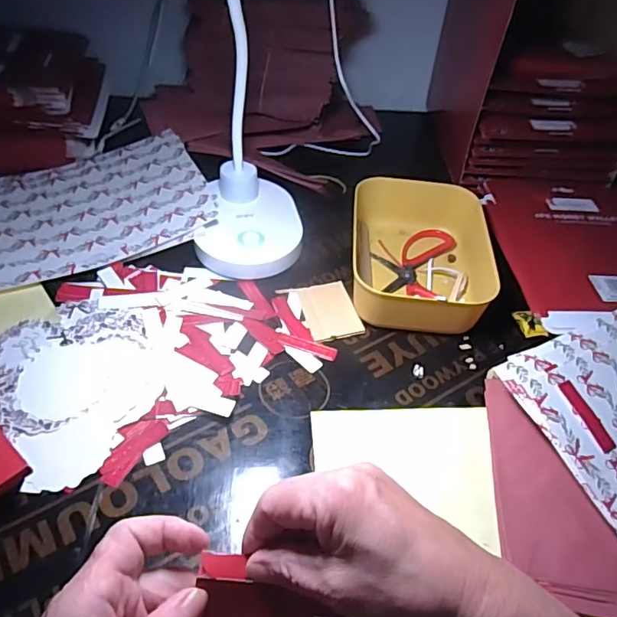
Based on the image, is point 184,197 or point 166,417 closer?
point 166,417

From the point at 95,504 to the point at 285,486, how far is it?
19.6 cm

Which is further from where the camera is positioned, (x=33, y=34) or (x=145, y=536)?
(x=33, y=34)

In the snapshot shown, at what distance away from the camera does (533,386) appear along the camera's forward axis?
0.399 meters

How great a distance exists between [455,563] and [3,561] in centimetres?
30.2

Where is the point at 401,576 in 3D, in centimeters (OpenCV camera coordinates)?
(4.1, 11.7, 21.4)

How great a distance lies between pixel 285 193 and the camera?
0.618 meters

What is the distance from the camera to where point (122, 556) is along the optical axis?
24.4 centimetres

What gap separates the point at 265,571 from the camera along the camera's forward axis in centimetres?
25.2

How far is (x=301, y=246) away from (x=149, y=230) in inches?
6.33

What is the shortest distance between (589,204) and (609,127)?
10.1cm

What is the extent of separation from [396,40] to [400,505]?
2.462ft

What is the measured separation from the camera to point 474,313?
0.488 m

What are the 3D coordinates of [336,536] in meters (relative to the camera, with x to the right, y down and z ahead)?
(0.013, 0.104, 0.227)

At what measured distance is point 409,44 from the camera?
80.2cm

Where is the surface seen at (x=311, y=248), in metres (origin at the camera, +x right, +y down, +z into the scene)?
(0.005, -0.065, 0.587)

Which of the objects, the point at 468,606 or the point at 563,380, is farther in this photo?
the point at 563,380

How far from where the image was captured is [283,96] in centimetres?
69.0

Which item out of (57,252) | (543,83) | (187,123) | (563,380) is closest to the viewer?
(563,380)

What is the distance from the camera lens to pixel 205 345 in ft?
1.559

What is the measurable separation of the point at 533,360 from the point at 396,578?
10.39 inches

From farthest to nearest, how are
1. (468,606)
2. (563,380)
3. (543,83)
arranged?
(543,83), (563,380), (468,606)

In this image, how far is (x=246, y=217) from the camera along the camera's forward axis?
22.84 inches
